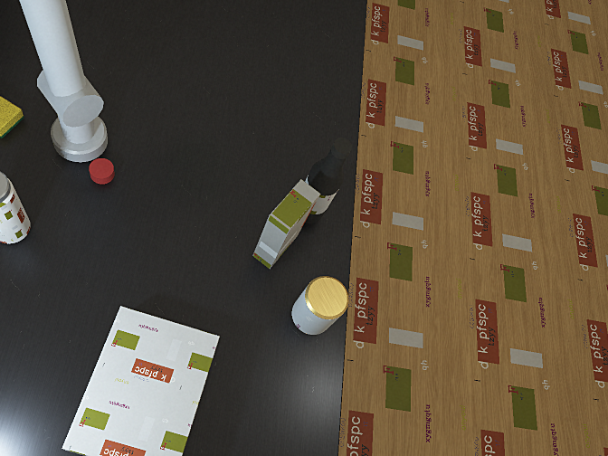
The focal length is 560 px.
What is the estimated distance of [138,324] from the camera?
0.875 metres

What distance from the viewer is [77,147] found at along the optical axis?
100.2 centimetres

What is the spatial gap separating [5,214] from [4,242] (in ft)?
0.321

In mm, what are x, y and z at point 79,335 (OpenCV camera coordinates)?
(-366, 175, 904)

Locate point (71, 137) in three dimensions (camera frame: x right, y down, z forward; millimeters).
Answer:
(-415, -162, 989)

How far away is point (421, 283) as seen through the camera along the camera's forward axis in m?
1.787

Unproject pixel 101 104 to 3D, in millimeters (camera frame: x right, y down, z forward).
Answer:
(-339, -207, 932)

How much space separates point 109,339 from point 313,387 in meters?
0.346

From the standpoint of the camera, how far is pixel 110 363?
0.841 m

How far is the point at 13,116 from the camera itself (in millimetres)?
1008

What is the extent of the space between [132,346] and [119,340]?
22mm

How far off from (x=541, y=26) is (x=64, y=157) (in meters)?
2.180

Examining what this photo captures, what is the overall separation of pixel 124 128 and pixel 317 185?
16.04 inches

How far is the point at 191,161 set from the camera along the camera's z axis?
3.559ft

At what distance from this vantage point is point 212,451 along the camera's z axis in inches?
34.57

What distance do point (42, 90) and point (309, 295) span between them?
549mm

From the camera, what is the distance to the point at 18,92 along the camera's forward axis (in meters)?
1.060

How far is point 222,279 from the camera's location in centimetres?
100.0
